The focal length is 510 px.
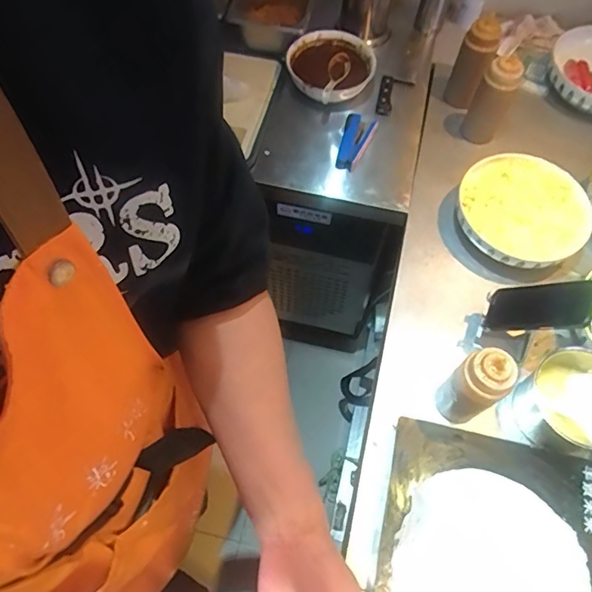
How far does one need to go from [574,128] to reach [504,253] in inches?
16.76

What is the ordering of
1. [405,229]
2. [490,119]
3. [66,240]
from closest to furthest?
[66,240] < [405,229] < [490,119]

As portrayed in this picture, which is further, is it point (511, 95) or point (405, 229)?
point (511, 95)

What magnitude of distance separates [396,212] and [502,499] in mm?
500

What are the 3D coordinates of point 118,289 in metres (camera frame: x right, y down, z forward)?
(-0.106, -0.004, 0.307)

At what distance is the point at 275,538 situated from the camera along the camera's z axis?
449mm

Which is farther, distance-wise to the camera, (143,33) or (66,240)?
(66,240)

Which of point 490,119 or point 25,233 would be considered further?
point 490,119

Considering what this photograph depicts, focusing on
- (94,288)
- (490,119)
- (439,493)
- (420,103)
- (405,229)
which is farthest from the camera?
(490,119)

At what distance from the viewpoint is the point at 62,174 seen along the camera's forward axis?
24.2 centimetres

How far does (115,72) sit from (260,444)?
330mm

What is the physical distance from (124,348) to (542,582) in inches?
24.50

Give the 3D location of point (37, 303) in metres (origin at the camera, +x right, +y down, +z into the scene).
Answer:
(-0.131, 0.004, 0.259)

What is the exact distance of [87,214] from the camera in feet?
0.868

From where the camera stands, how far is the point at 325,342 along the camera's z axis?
5.199ft

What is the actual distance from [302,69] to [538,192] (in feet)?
1.695

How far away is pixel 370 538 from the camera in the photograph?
0.683 meters

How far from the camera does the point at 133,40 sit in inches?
9.18

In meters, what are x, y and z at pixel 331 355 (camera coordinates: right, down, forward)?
(0.112, 0.185, 1.599)

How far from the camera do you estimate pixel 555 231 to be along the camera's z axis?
2.692 feet

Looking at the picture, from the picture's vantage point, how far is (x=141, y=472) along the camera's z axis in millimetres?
469

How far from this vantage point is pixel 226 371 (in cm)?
46.3

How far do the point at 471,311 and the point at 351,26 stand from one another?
0.679 m
